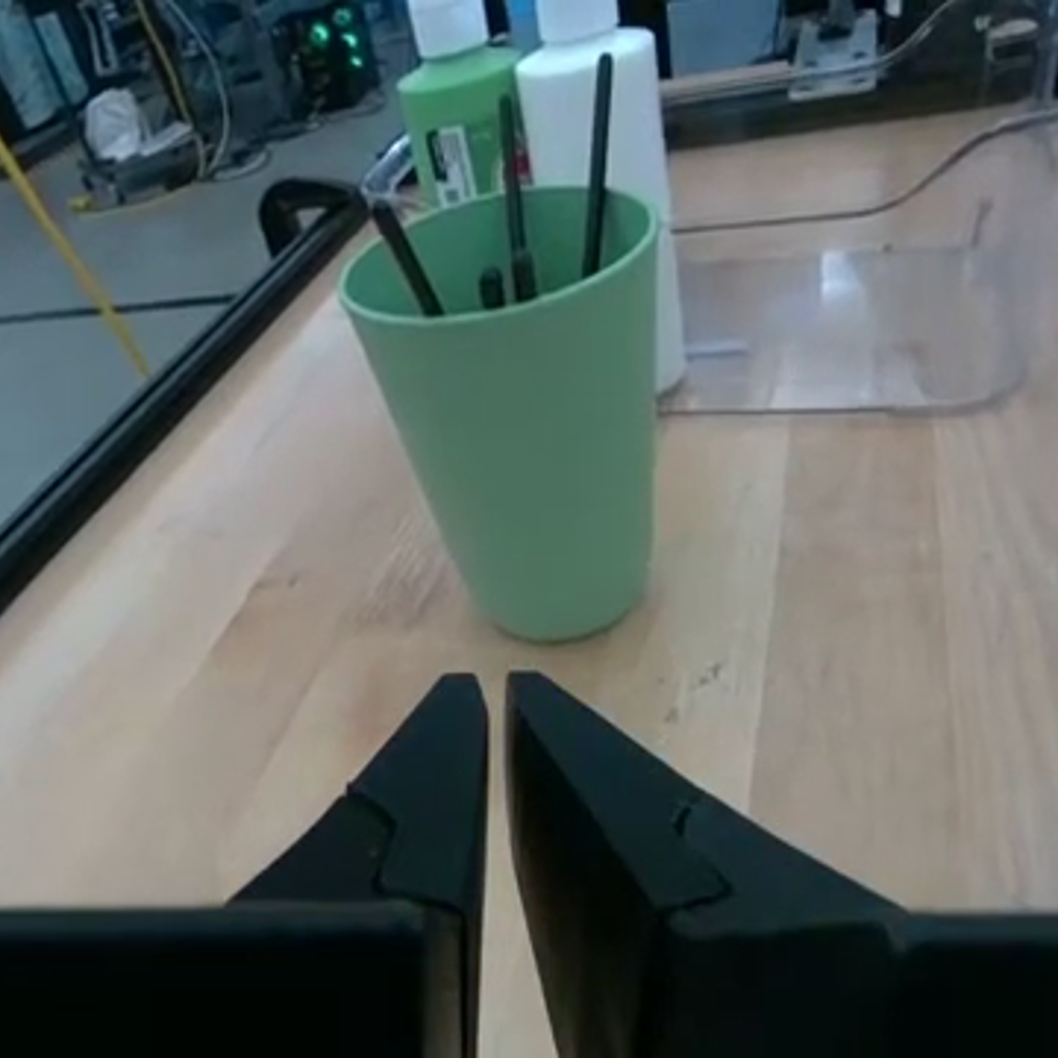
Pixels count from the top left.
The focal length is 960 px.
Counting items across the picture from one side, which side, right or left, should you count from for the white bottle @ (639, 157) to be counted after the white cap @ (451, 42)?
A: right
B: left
B

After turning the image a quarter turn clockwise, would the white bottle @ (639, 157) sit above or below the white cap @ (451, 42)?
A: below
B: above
A

